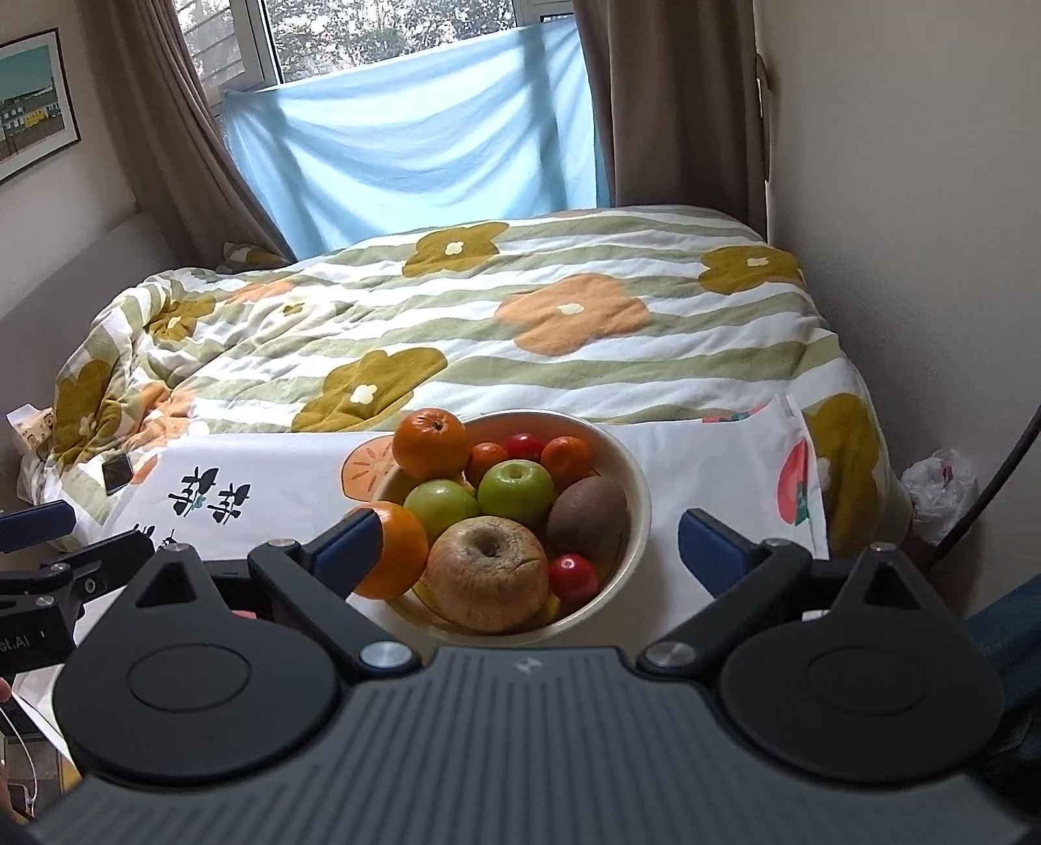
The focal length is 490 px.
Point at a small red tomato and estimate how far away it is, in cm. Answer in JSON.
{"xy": [572, 576], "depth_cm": 27.7}
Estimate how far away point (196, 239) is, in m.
1.533
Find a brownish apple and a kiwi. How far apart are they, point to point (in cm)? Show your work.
Brownish apple: at (486, 576), depth: about 25.2 cm
Kiwi: at (587, 523), depth: about 30.5 cm
Offset in the image plane: about 6.3 cm
Depth offset = 30.5 - 25.2 = 5.3 cm
Distance = sqrt(offset in the image plane^2 + depth offset^2) = sqrt(6.3^2 + 5.3^2) = 8.2 cm
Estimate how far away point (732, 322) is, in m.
0.798
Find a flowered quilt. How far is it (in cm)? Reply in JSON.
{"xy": [656, 312], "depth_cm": 87.8}
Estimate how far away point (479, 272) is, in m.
1.115
